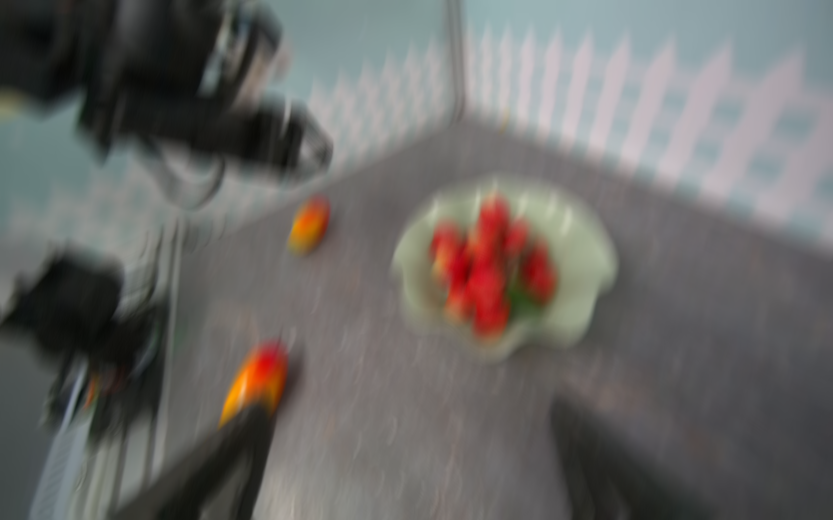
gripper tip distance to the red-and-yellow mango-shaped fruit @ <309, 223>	0.420 meters
